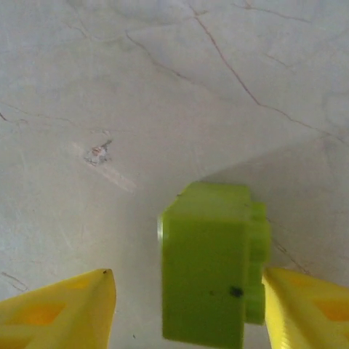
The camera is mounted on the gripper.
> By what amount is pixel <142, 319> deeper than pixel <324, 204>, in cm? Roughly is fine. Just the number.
3
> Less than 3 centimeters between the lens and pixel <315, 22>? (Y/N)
N.
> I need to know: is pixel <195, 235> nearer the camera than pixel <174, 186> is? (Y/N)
Y.
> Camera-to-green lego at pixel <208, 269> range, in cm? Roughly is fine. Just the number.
6
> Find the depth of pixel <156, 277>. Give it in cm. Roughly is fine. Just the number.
10
